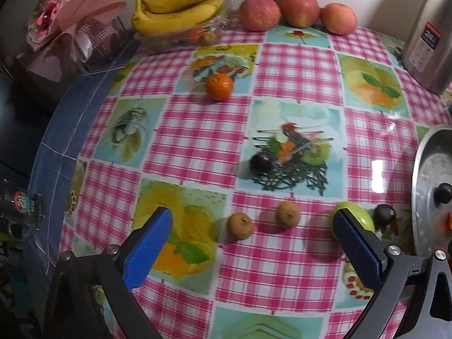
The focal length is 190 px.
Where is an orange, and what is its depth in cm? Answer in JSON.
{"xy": [219, 86], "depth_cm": 22.9}
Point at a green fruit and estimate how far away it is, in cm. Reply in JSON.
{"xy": [362, 213], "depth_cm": 14.9}
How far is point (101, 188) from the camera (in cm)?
21.5
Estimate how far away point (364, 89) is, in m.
0.239
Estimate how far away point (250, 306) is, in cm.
15.0
